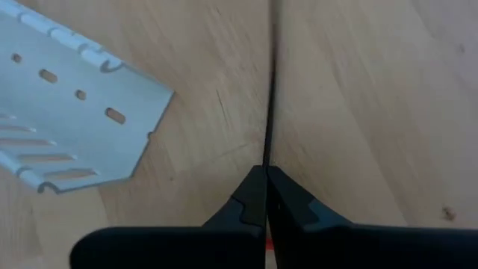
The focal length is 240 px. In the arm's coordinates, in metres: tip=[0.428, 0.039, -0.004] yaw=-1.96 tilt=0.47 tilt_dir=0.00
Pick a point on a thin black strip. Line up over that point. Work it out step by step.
Thin black strip: pixel (271, 93)
Where the gripper would land: (264, 177)
Offset right in the picture ≈ 0.005 m
Offset up in the picture ≈ 0.036 m
Picture right, in the arm's axes = (cos(yaw), sin(yaw)) = (cos(-1.96), sin(-1.96)) = (-0.379, -0.925)
Picture up, in the arm's axes = (-sin(yaw), cos(yaw)) = (0.925, -0.379)
Move = offset right × picture right + offset up × picture up = 0.005 × (-0.379, -0.925) + 0.036 × (0.925, -0.379) = (0.031, -0.018) m
Goal = tip + move = (0.428, 0.039) + (0.031, -0.018) = (0.459, 0.021) m
Distance to move = √(0.031² + (-0.018)²) = 0.036 m
Lined up before moving (within 0.02 m)? 0.036 ≥ 0.02, so no
